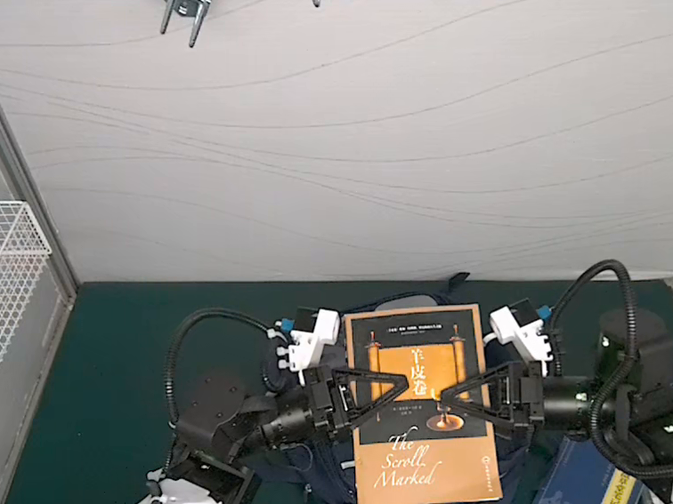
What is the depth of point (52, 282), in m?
1.228
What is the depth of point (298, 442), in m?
0.678
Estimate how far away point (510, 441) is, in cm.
70.4
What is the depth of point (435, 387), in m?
0.685
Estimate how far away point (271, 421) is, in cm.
66.5
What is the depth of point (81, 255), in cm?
121.2
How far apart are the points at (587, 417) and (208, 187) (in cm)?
74.0
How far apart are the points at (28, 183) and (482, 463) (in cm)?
86.9
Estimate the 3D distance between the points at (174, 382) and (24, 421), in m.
0.649
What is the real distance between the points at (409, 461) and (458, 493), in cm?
5.8
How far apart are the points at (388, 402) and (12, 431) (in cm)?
73.4
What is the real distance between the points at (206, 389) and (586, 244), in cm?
86.6
